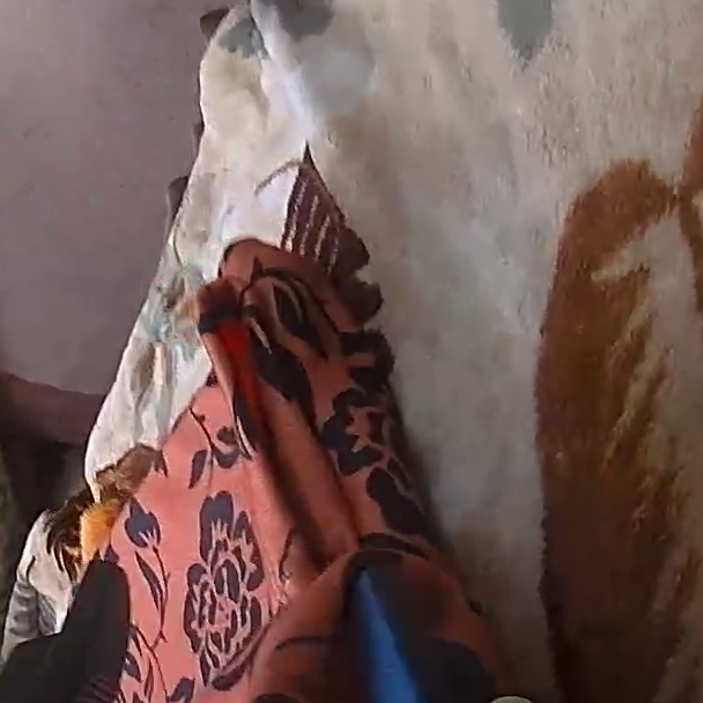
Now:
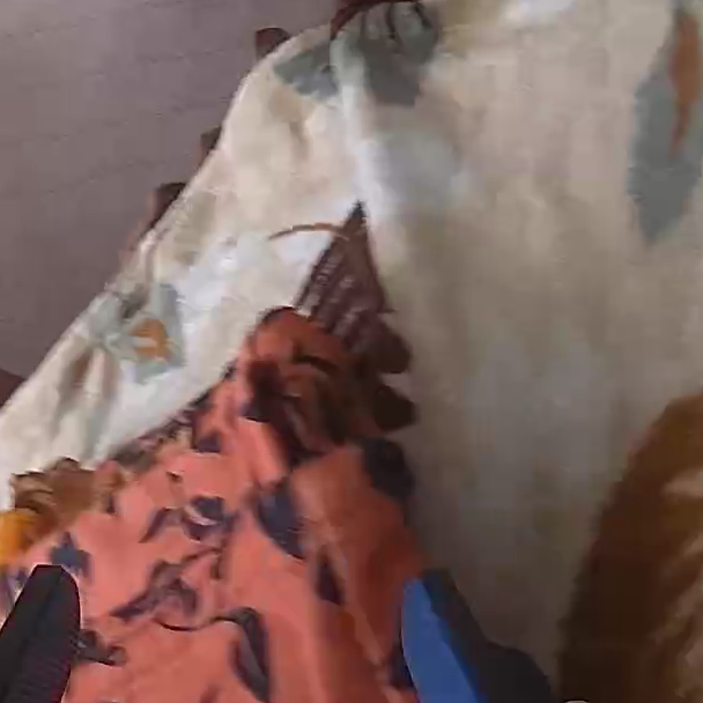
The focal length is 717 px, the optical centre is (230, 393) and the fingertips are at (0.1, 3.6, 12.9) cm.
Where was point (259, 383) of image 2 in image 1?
[225, 305]
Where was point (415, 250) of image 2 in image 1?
[341, 150]
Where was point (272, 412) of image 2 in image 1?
[242, 327]
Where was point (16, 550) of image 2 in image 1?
[104, 535]
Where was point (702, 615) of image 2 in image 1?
[656, 393]
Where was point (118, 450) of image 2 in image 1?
[176, 421]
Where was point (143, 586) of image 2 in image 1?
[198, 527]
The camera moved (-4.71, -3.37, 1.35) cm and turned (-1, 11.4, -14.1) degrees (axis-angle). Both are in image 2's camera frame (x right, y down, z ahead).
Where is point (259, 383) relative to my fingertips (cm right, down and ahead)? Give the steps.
Match in image 1: (225, 305)
Lens distortion: small
Corrected for the turn = (225, 305) rotated by (1, -11.4, 14.1) degrees = (105, 274)
Shift in x = 105 - 259 = -154 px
Pixels from centre = 105 - 230 = -125 px
Depth = (focal length * move right - pixels from centre * move ahead) / shift = (717 * (-4.71) - (-125) * 1.35) / (-154) = (-3377.07 - (-168.75)) / (-154) = -3208.32 / (-154) = 20.8 cm
Right of the camera = (x - centre x) * depth / focal length = (259 - 230) * 20.8 / 717 = 0.8 cm
Down from the camera = (y - centre y) * depth / focal length = (383 - 393) * 20.8 / 717 = -0.3 cm
From the fingertips = (right, down, depth) - fingertips = (0.8, -0.3, 20.8) - (0.1, 3.6, 12.9) = (0.7, -3.9, 7.9) cm
Between the fingers? no
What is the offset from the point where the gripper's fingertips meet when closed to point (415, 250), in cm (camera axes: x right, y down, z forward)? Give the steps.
Match in image 1: (341, 150)
Lens distortion: small
Corrected for the turn = (341, 150) rotated by (1, -11.4, 14.1) degrees = (256, 157)
Shift in x = 256 - 415 = -159 px
Pixels from centre = 256 - 230 = 26 px
Depth = (focal length * move right - pixels from centre * move ahead) / shift = (717 * (-4.71) - 26 * 1.35) / (-159) = (-3377.07 - 35.1) / (-159) = -3412.17 / (-159) = 21.5 cm
Right of the camera ≈ 5.8 cm
Down from the camera ≈ -4.5 cm
From the fingertips = (right, down, depth) - fingertips = (5.8, -4.5, 21.5) - (0.1, 3.6, 12.9) = (5.7, -8.1, 8.6) cm
Between the fingers? no
